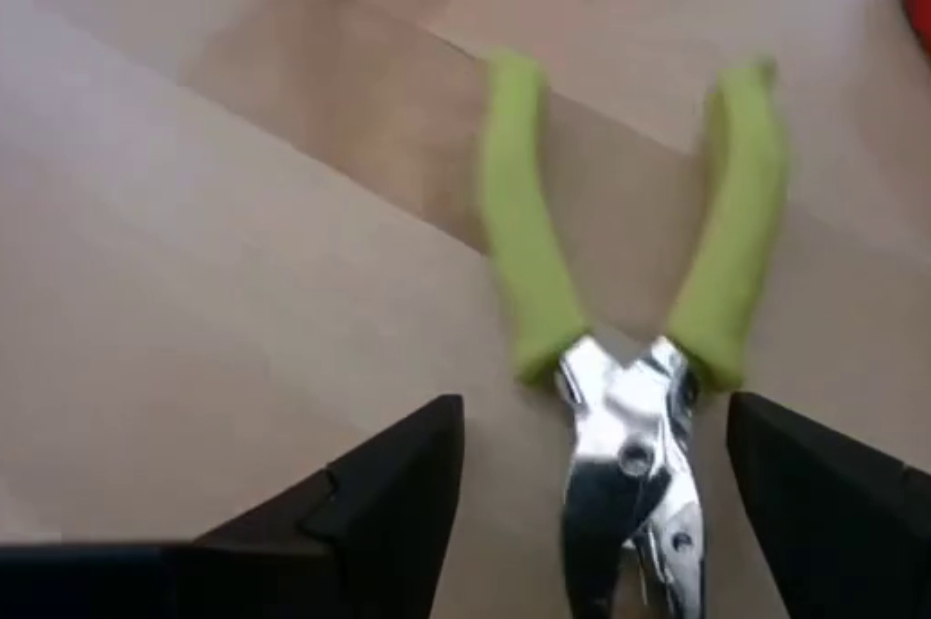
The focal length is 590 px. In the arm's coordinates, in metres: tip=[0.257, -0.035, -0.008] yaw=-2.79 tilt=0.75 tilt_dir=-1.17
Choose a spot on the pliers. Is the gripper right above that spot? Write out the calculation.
Pliers: pixel (632, 506)
Spot straight below the gripper: (604, 418)
Gap right in the picture: about 0.004 m
Gap up in the picture: about -0.016 m
Picture right, in the arm's axes = (cos(yaw), sin(yaw)) = (cos(-2.79), sin(-2.79)) = (-0.939, -0.344)
Picture up, in the arm's axes = (-sin(yaw), cos(yaw)) = (0.344, -0.939)
Move = gap right * picture right + gap up * picture up = 0.004 * (-0.939, -0.344) + (-0.016) * (0.344, -0.939) = (-0.009, 0.014) m
Target = tip + move = (0.257, -0.035) + (-0.009, 0.014) = (0.248, -0.021) m
Length of the move = sqrt((-0.009)^2 + 0.014^2) = 0.017 m
Lined up (within 0.02 m)? 0.017 < 0.02, so yes
